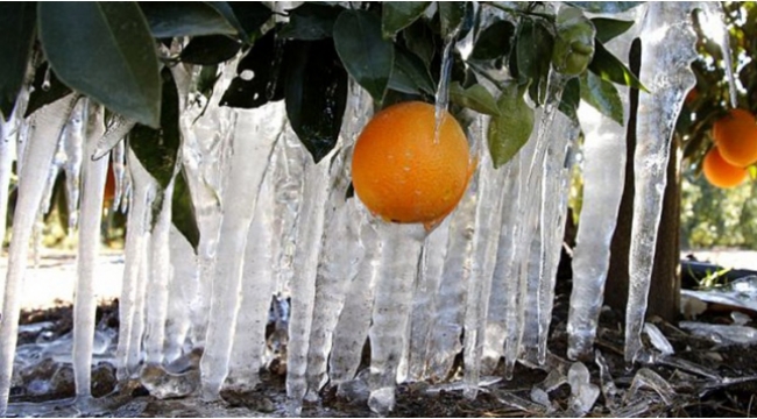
Looking at this photo, would you say the icicle at pixel (87, 251) is nearer to the camera than the orange at pixel (411, 164)? Reply YES or NO. Answer: NO.
What depth does the camera see the thick ice column at pixel (235, 235) at? Answer in inches. Answer: 32.5 inches.
Quick one: depth of the dark green leaf at pixel (315, 94)? Answer in inches. Answer: 26.9 inches.
I'd like the distance from the camera to the point at (317, 13). Answer in inches. Answer: 26.6 inches.
i need the depth for the point at (281, 56)
Answer in inches. Answer: 27.7 inches.
Measure how far the thick ice column at pixel (235, 235) and the icicle at pixel (87, 251) are from each other. Answer in inches. Answer: 4.4 inches.
Quick one: depth of the point at (398, 304)? Answer in inches. Answer: 33.7 inches.
